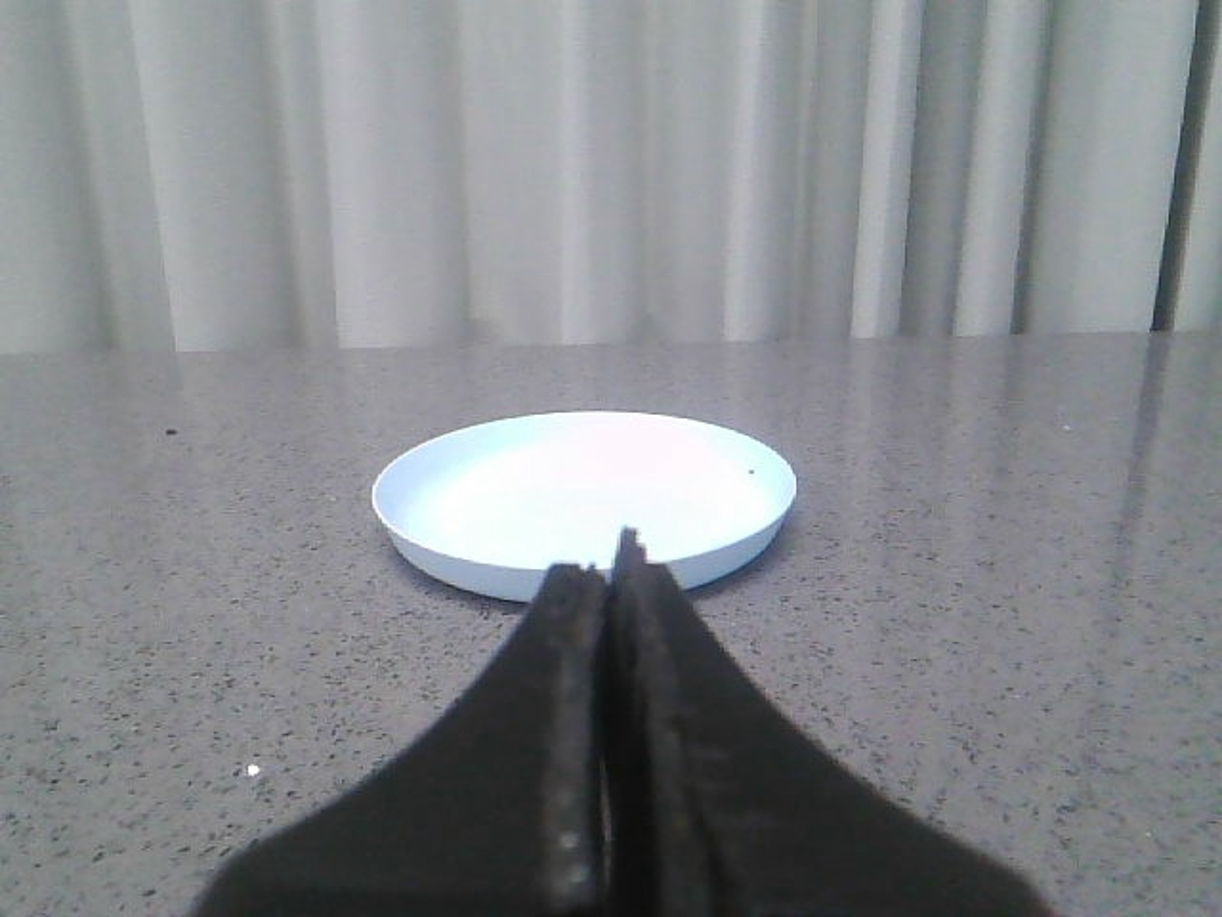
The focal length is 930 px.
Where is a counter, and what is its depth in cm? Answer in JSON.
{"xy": [993, 631], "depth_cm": 32.6}
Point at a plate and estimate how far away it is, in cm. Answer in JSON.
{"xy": [585, 497], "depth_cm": 44.6}
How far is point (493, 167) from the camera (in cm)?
72.7
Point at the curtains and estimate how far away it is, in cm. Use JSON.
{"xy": [573, 174], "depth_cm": 71.0}
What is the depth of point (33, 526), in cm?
42.8
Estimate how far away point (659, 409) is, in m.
0.587
